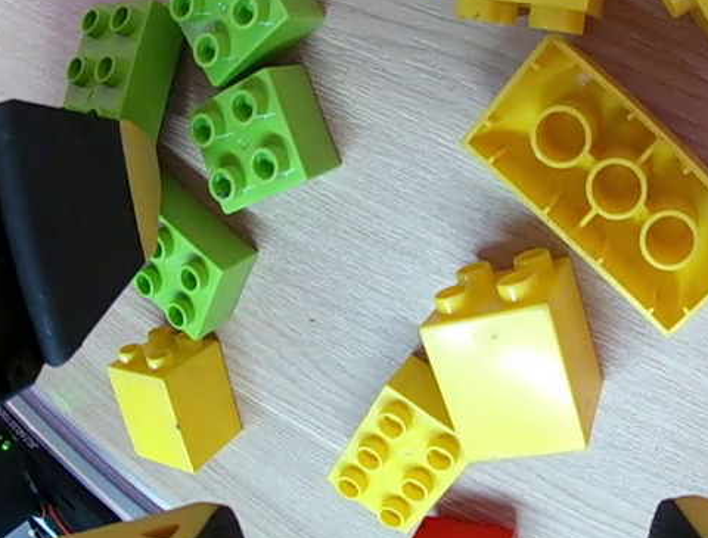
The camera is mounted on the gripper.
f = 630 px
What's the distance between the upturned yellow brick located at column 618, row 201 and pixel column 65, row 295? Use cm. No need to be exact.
12 cm
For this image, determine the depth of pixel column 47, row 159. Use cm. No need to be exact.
12 cm
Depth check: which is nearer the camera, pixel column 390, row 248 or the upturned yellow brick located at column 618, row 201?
the upturned yellow brick located at column 618, row 201
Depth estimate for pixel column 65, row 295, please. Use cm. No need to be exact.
13 cm
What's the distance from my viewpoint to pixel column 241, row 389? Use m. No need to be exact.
0.22 m
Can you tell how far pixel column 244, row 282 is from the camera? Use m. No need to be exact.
0.20 m
